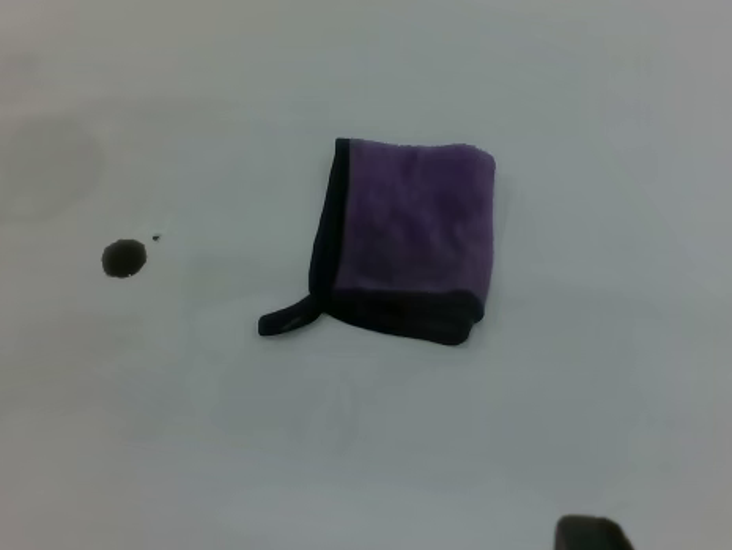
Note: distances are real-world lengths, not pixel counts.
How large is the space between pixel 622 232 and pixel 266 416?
9.35 inches

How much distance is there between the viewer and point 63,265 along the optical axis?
22.65 inches

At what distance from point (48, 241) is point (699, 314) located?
0.385 m

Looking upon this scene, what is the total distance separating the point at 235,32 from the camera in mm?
675

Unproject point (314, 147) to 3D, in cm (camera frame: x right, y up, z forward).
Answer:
(-3.3, 8.2, 61.7)

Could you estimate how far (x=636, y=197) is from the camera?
0.586 meters

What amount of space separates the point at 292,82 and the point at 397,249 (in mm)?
165

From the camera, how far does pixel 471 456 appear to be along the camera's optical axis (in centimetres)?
50.0

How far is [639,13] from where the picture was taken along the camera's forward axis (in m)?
0.670

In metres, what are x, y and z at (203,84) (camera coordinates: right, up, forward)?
(-0.108, 0.127, 0.650)

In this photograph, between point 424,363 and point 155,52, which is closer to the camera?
point 424,363

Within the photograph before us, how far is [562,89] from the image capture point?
25.04 inches

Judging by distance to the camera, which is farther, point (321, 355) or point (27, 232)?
point (27, 232)

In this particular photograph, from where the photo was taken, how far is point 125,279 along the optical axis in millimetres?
568

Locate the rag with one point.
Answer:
(402, 243)

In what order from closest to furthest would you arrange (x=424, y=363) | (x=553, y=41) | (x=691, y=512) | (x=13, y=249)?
(x=691, y=512), (x=424, y=363), (x=13, y=249), (x=553, y=41)

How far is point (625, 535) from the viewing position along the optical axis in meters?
0.475
